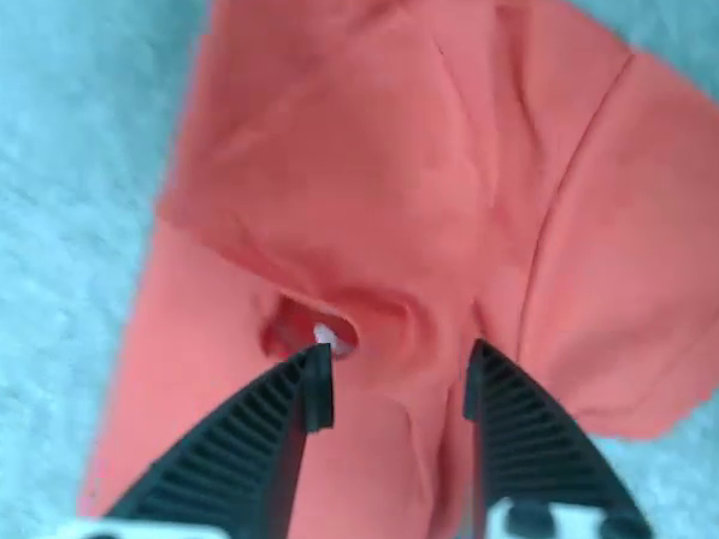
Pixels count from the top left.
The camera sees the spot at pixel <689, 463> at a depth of 209 millimetres.
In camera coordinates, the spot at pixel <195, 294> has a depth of 193 millimetres.
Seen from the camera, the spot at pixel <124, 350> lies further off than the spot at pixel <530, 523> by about 129 millimetres.
